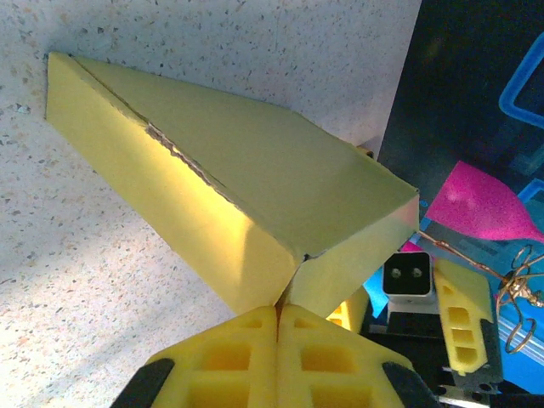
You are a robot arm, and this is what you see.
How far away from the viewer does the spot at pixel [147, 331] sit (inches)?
12.2
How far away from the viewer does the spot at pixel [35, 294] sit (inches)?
7.3
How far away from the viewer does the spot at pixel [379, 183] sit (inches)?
7.3
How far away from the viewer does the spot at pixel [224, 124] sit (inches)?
6.2
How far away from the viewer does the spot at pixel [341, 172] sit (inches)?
6.8
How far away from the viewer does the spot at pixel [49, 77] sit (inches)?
5.2
